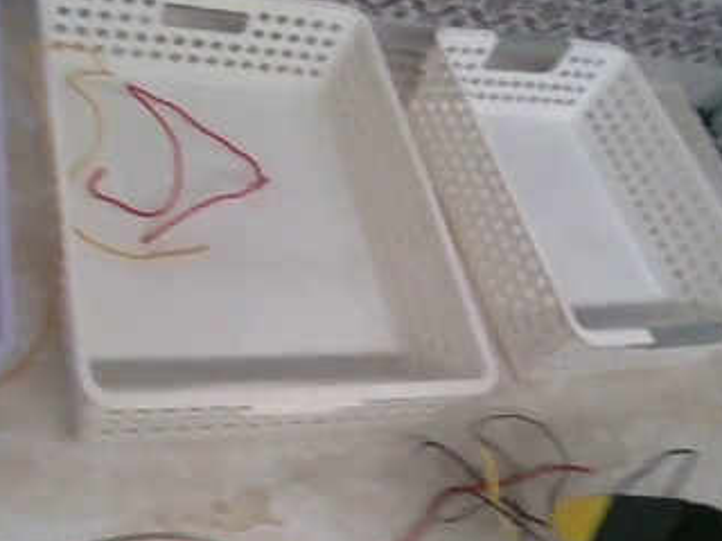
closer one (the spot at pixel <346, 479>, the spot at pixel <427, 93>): the spot at pixel <346, 479>
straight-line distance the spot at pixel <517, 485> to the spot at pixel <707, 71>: 58.5 cm
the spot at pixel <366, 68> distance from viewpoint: 69.8 cm
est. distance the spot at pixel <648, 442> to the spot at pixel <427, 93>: 32.4 cm
